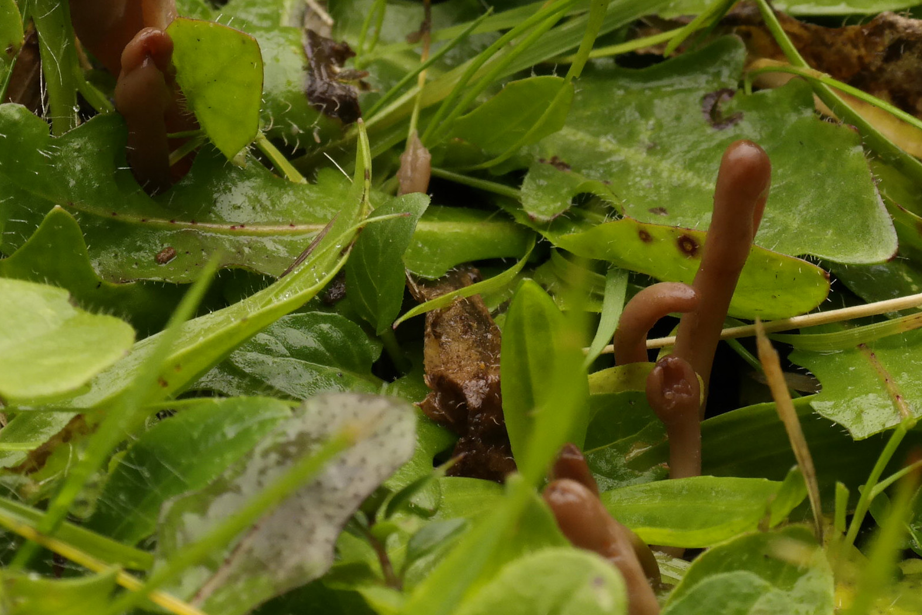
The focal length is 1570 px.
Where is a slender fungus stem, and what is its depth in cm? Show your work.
Location: (723, 251)
Endpoints: (700, 409), (752, 140)
Apparent size = sqrt((752 - 700)**2 + (409 - 140)**2) = 274 px
Real size ~ 2.6 cm
Depth = focal length * real size / apparent size = 1570 * 2.6 / 274 = 14.9 cm
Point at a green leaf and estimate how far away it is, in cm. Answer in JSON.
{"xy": [850, 463], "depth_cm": 16.5}
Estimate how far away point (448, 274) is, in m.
0.179
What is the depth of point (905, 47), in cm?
19.7
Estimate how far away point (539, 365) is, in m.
0.155
